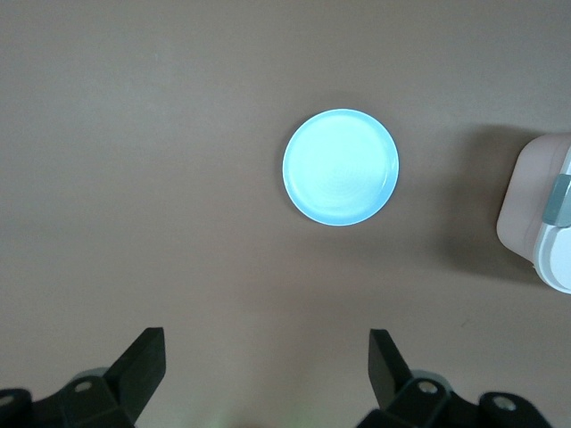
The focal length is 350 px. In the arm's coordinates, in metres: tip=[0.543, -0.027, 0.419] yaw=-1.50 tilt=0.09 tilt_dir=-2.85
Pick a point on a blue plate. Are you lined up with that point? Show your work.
Blue plate: at (342, 155)
Where the gripper would land: (277, 210)
Offset right in the image: about 0.108 m
Offset up in the image: about 0.089 m
Image right, in the arm's axes = (cos(yaw), sin(yaw)) = (cos(-1.50), sin(-1.50)) = (0.071, -0.997)
Image up, in the arm's axes = (-sin(yaw), cos(yaw)) = (0.997, 0.071)
Move = offset right * image right + offset up * image up = 0.108 * (0.071, -0.997) + 0.089 * (0.997, 0.071) = (0.096, -0.101) m
Target = tip + move = (0.543, -0.027) + (0.096, -0.101) = (0.639, -0.128) m
Length of the move = sqrt(0.096^2 + (-0.101)^2) = 0.139 m
Lined up (within 0.02 m)? 0.139 >= 0.02, so no
